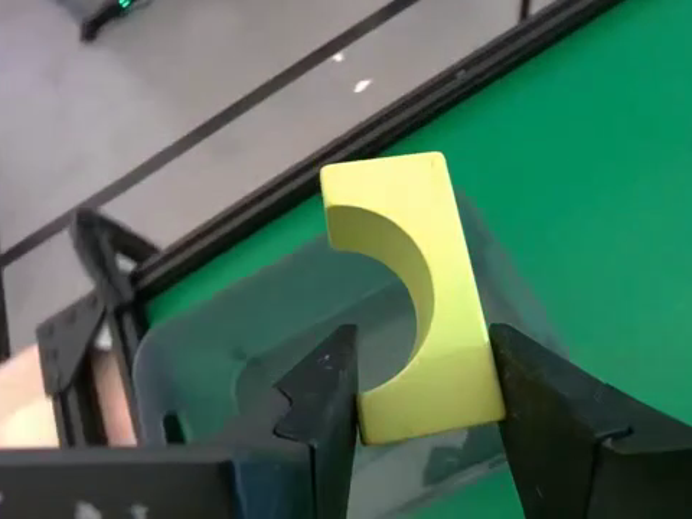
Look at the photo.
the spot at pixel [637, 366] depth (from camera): 242 mm
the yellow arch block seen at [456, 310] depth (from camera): 96 mm
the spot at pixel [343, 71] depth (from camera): 1470 mm
